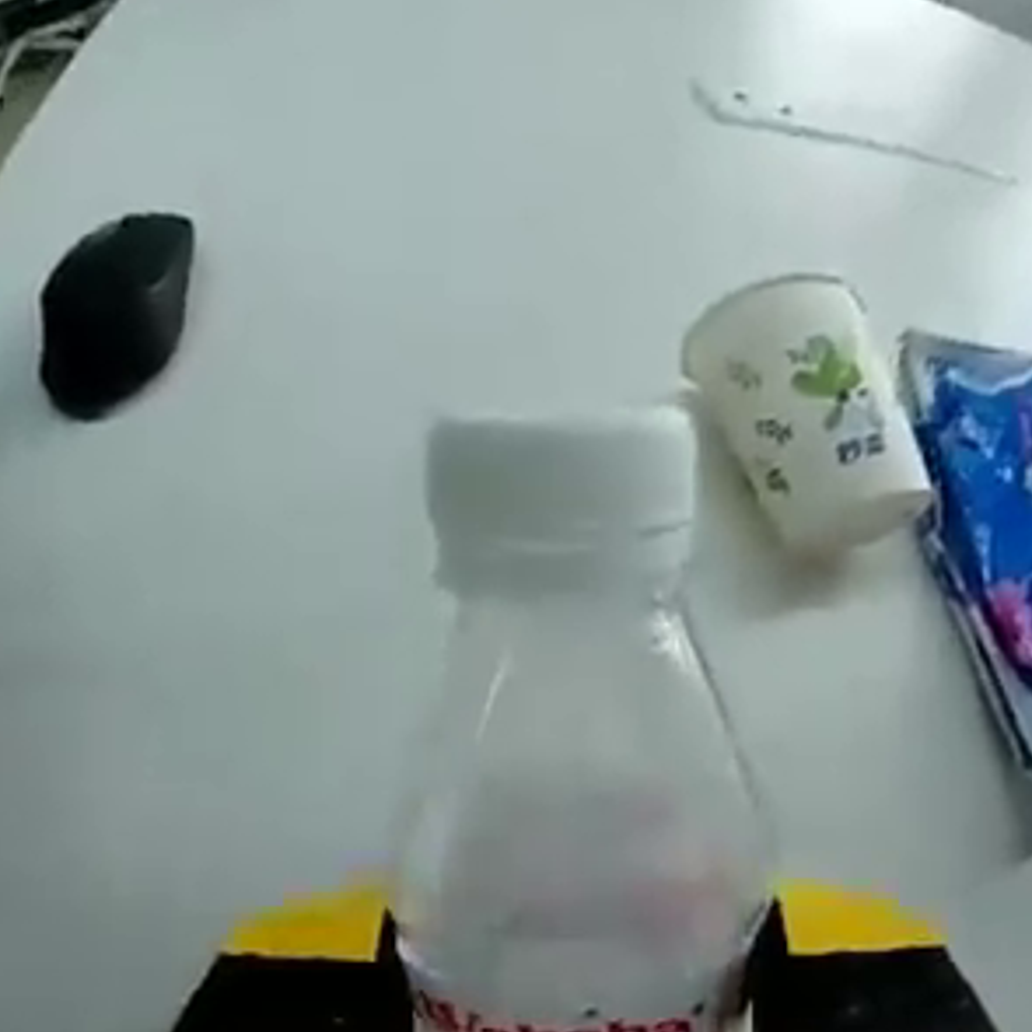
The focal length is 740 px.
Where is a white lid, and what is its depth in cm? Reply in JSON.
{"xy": [568, 498], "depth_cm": 7.0}
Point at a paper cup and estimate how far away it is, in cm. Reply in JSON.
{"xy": [785, 362], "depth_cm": 22.0}
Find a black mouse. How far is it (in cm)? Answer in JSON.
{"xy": [117, 299], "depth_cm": 21.4}
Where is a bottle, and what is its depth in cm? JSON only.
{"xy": [582, 886], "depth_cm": 7.8}
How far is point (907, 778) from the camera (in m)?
0.22
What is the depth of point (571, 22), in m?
0.45
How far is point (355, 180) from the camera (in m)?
0.31
